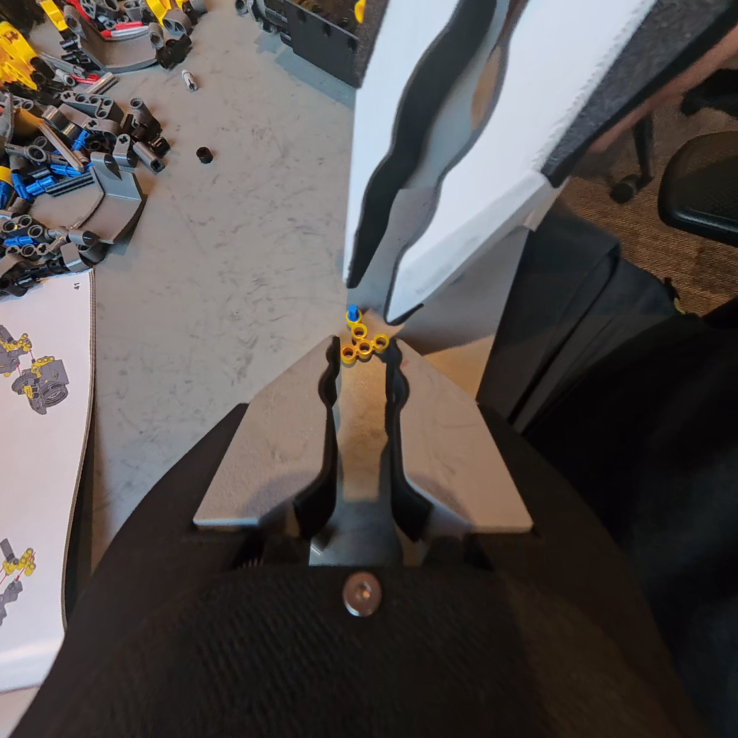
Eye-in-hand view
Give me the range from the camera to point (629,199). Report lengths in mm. 902 mm
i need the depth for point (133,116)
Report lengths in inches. 7 in
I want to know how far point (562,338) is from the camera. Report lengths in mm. 239 mm
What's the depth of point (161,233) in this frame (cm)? 17 cm
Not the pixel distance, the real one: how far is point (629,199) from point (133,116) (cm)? 117 cm
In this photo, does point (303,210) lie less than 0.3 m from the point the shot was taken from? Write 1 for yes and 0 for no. 1
